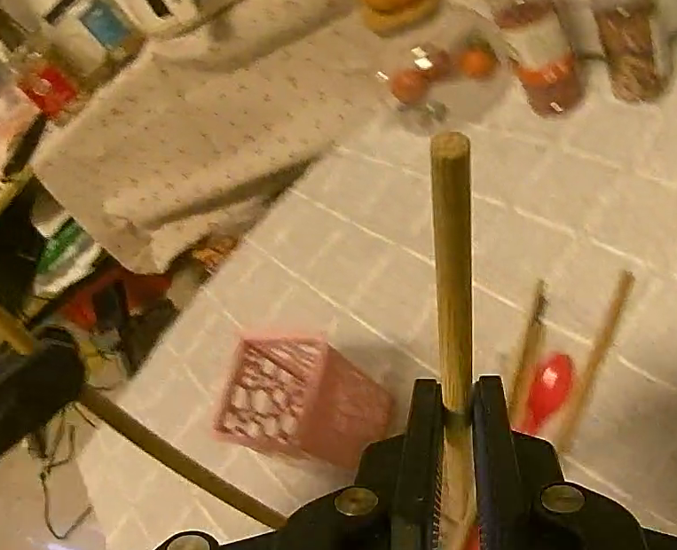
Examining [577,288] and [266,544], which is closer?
[266,544]

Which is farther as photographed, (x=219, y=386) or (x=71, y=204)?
(x=71, y=204)

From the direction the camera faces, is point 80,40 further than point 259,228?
Yes

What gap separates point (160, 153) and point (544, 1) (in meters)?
0.620

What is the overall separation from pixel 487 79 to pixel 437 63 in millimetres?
72

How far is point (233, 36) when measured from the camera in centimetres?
68.9

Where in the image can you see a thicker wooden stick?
[451,271]

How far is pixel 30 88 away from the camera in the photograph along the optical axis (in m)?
0.718

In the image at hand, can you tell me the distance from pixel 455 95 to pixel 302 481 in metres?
0.383

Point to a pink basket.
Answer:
(298,395)

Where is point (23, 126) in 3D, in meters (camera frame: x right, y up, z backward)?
(-0.589, 0.253, -0.852)

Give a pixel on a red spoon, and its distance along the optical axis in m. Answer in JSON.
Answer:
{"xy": [551, 377], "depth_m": 0.324}

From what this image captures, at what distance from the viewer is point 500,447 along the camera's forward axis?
8.9 centimetres

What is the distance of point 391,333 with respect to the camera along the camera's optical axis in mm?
425

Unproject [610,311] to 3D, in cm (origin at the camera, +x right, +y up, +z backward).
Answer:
(17.9, -2.6, -33.1)

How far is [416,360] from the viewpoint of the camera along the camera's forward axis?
15.70 inches

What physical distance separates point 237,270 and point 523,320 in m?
0.320

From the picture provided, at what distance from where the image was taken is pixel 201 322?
1.855ft

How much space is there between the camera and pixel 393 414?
38.4 centimetres

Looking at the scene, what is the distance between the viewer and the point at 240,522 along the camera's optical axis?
16.07 inches
